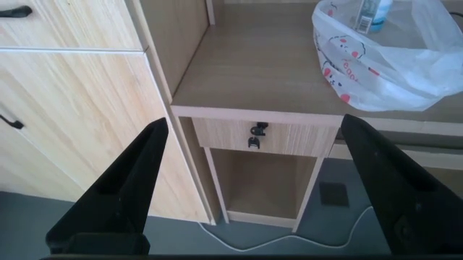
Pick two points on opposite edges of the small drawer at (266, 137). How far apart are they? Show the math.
Actual size ~ 28.8 cm
Endpoints: (196, 132), (333, 142)
Apparent size = sqrt((333 - 196)**2 + (142 - 132)**2) = 137 px
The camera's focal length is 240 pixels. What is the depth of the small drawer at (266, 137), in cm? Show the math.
Depth = focal length * actual size / apparent size = 240 * 28.8 / 137 = 50.5 cm
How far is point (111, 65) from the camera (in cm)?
39.9
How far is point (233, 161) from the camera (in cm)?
94.0
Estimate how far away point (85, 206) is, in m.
0.078
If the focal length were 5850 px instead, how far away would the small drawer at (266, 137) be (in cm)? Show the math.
Depth = focal length * actual size / apparent size = 5850 * 28.8 / 137 = 1229.8 cm
